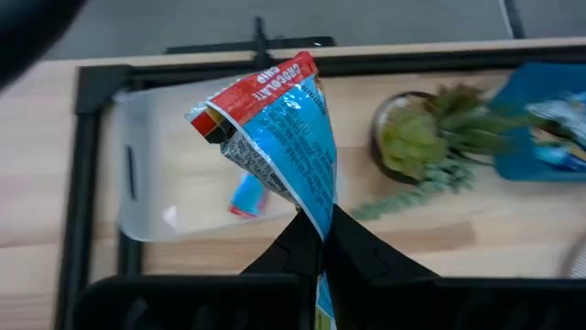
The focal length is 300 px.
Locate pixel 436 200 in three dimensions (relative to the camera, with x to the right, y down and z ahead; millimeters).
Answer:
(170, 39, 356)

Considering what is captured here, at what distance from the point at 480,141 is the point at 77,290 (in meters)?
0.41

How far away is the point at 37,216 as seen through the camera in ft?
1.07

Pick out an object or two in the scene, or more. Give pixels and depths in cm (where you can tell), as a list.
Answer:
- blue granola bar [274,133]: 8.3 cm
- clear bin [183,174]

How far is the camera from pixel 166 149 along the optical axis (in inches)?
13.98

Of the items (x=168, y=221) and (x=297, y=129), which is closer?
(x=297, y=129)

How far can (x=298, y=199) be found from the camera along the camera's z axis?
0.08 metres

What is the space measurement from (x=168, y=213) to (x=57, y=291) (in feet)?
0.41

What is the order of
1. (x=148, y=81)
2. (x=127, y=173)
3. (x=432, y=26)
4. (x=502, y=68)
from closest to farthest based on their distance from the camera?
(x=127, y=173)
(x=148, y=81)
(x=502, y=68)
(x=432, y=26)

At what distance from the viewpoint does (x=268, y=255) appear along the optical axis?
0.222 ft

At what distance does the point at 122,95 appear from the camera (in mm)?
352

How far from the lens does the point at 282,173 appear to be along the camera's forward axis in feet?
0.27

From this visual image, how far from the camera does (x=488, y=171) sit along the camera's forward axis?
36.8 centimetres

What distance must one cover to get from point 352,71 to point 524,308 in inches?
15.08

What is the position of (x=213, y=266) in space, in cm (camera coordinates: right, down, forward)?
(-8.9, 10.7, 32.4)

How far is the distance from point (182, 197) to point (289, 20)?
4.056 feet

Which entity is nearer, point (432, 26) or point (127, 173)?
point (127, 173)

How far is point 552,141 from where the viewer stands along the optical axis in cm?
35.8
